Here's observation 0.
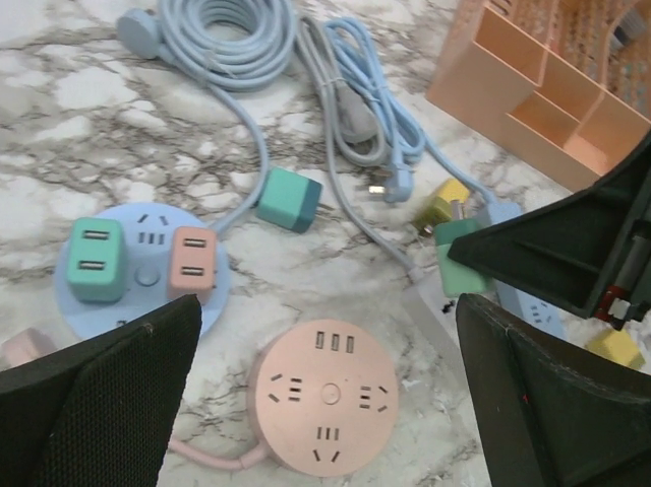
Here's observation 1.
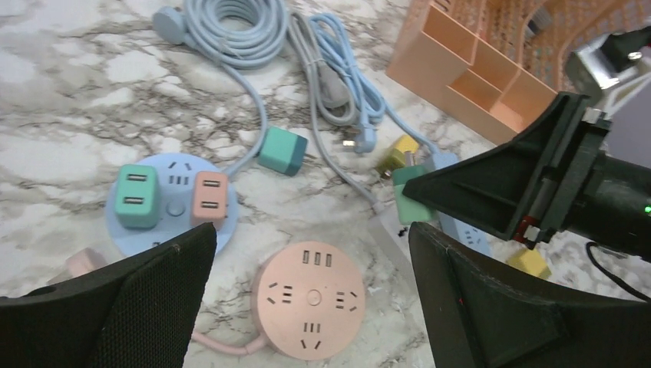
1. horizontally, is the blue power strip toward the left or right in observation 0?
left
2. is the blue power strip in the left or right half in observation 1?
left
